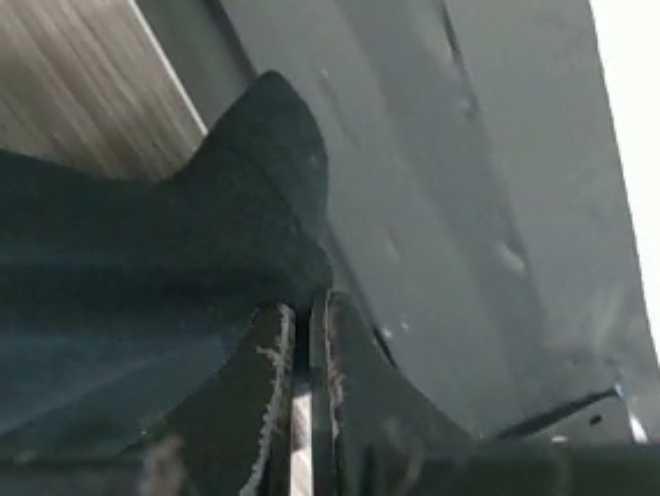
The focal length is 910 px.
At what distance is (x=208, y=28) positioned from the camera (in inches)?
9.68

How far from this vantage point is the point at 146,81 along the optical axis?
25.1 centimetres

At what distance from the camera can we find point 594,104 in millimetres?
298

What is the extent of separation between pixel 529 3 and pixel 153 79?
0.374 feet

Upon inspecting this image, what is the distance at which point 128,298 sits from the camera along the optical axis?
24.3 cm

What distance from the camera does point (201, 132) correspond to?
26.6 centimetres

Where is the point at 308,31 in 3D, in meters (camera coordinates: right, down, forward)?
(-0.006, -0.061, 0.254)

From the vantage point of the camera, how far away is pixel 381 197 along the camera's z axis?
0.970ft

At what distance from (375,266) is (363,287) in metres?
0.014

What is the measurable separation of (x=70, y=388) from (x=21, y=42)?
0.104 metres

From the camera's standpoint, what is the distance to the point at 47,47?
23.7 centimetres

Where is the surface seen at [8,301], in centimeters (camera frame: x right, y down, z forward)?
(-8.6, 1.4, 24.4)

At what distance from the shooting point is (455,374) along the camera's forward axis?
35.5cm

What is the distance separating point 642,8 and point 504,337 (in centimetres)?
13.3

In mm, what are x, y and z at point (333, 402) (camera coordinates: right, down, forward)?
(0, 16, 99)

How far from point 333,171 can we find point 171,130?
0.174ft

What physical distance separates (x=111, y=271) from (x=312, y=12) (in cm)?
9.0

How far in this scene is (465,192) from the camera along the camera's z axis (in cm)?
30.4
